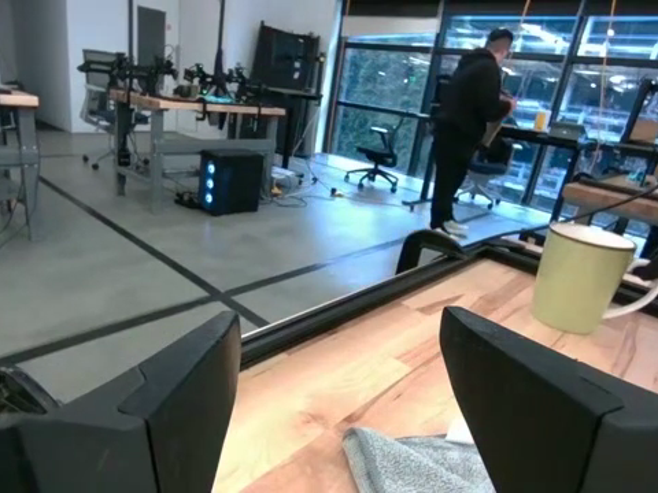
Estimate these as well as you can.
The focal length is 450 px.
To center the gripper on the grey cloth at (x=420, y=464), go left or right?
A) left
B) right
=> B
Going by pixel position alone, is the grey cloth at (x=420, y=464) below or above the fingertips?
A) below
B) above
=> A
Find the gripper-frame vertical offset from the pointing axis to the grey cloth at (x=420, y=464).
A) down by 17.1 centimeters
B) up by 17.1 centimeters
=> A
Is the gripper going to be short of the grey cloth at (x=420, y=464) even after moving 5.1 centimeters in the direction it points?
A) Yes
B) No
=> A
